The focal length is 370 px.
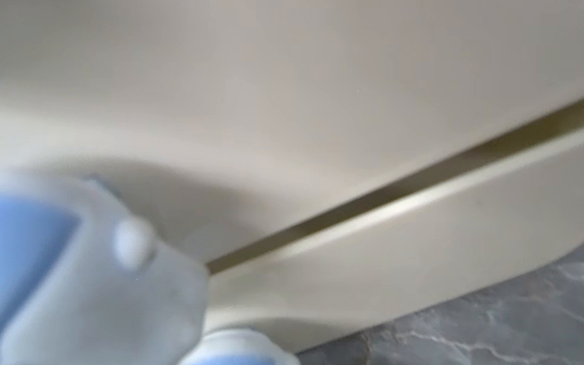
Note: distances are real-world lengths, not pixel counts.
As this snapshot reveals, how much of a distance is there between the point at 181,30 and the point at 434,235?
2.53 inches

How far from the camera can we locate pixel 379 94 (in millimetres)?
54

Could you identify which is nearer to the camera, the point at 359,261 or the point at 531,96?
the point at 531,96

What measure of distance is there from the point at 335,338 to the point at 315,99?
0.080 metres

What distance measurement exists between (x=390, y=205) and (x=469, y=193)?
0.046 ft

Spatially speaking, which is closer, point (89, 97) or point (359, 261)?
point (89, 97)

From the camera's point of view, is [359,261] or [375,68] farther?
[359,261]

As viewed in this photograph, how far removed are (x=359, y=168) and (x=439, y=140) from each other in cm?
1.3

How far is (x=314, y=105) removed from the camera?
5.3 cm

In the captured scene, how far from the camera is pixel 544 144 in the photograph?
0.230 feet

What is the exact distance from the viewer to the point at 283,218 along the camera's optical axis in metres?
0.069

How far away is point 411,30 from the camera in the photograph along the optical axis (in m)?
0.049

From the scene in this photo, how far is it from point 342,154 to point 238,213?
0.020m

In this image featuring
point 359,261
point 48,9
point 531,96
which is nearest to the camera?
point 48,9

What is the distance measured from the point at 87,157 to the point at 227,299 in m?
0.044

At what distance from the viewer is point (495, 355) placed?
3.95 inches

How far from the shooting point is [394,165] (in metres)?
0.065

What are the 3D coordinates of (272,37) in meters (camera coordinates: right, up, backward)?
(-0.003, 0.017, -0.046)

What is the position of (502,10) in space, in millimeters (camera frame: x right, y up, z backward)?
(26, 20, -50)

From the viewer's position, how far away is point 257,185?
0.201 feet

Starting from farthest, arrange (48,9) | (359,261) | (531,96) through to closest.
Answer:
(359,261) > (531,96) > (48,9)

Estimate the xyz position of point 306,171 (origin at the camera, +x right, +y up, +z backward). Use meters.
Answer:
(0.002, 0.002, -0.061)

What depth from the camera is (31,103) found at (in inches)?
1.72
